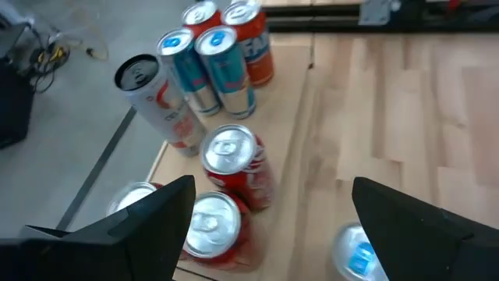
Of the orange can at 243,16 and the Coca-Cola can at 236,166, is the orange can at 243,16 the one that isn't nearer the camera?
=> yes
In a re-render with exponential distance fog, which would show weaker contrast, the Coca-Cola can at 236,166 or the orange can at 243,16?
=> the orange can
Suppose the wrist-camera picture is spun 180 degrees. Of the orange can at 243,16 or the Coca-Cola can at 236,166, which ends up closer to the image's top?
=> the Coca-Cola can
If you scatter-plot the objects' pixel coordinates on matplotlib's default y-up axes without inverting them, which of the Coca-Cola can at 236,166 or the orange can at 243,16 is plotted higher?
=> the Coca-Cola can
